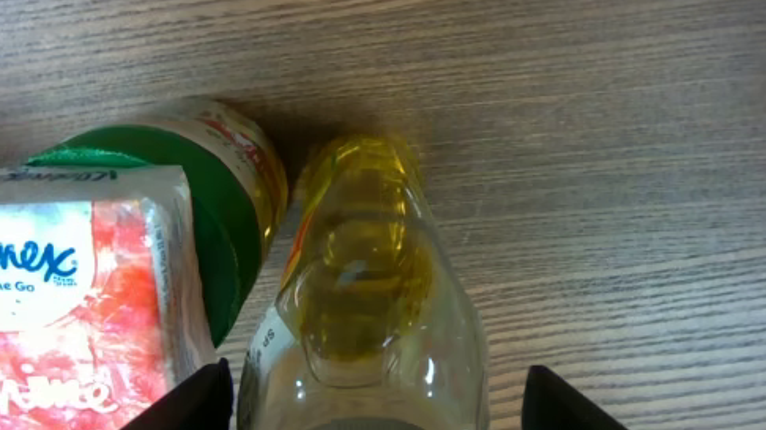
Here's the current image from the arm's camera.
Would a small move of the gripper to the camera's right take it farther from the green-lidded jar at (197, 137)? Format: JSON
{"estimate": "yes"}

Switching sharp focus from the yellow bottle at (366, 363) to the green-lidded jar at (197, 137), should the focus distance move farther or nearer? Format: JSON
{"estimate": "farther"}

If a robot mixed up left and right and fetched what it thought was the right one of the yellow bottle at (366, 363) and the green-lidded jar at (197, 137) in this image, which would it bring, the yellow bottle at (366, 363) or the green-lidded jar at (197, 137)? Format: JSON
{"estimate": "the green-lidded jar"}

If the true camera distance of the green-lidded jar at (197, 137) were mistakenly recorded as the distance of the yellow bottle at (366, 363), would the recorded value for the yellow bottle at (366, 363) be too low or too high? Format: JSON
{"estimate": "too high"}

